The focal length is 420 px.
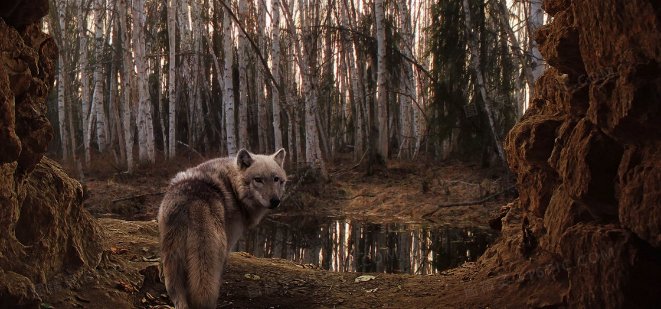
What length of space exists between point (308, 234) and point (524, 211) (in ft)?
18.7

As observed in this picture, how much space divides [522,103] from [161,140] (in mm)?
27504

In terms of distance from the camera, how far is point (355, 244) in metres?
8.34

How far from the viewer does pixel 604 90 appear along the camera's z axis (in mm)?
2754

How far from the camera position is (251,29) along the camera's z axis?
64.2 feet

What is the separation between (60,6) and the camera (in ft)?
55.4

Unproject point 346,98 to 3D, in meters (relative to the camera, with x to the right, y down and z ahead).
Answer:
(1.30, -4.60, 34.66)

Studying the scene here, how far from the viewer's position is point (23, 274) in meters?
3.46

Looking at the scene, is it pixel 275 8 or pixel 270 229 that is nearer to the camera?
pixel 270 229

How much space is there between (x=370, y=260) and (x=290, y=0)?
20.1 meters

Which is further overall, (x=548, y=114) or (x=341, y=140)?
(x=341, y=140)

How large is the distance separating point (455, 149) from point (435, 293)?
14607mm

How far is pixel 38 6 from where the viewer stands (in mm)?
3467

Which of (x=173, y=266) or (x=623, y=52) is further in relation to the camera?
(x=173, y=266)

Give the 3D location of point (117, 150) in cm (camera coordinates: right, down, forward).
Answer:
(-1467, -24, 2880)

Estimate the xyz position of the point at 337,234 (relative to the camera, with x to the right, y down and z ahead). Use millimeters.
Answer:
(152, 1780, 9336)

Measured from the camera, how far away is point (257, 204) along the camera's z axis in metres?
5.05

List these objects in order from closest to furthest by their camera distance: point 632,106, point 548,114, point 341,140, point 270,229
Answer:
point 632,106
point 548,114
point 270,229
point 341,140

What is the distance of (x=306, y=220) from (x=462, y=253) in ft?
15.5

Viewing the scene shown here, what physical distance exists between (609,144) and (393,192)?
10.8 meters

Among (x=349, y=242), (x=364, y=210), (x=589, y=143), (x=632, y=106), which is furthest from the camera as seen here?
(x=364, y=210)

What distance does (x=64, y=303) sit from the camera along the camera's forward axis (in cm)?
366

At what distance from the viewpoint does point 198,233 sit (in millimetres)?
3877
